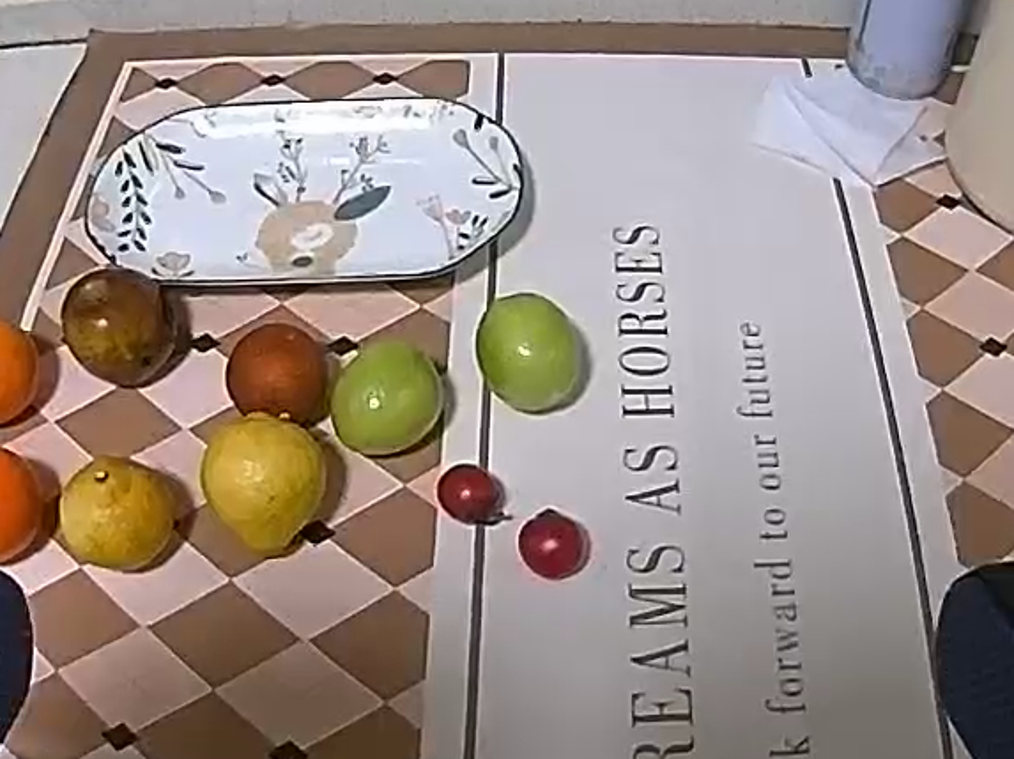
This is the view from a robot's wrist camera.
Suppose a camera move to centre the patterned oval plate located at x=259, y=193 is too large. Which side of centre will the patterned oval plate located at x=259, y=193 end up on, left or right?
right
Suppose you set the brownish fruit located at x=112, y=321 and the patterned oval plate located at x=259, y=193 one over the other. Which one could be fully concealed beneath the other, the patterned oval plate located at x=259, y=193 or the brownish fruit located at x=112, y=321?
the brownish fruit
